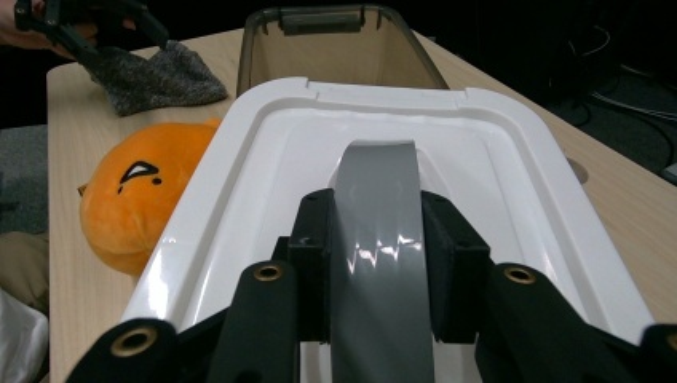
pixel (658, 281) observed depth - 30.5 cm.
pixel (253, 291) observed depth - 6.3 cm.
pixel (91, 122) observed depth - 45.0 cm.
